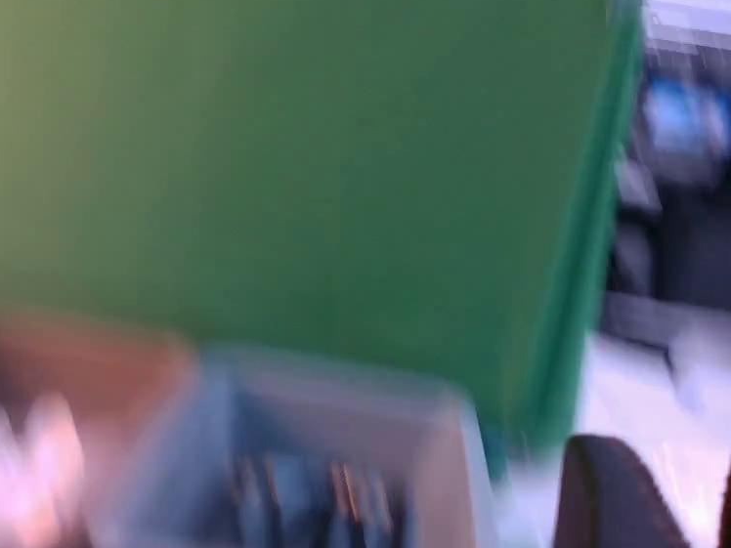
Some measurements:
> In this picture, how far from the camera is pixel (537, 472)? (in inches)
28.9 inches
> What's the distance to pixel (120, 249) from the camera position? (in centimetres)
68.0 centimetres
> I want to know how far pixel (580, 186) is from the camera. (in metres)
0.628 metres
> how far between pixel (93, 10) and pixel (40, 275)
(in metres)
0.216 metres
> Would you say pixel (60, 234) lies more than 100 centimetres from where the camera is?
no
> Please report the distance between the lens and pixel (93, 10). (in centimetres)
59.9 centimetres
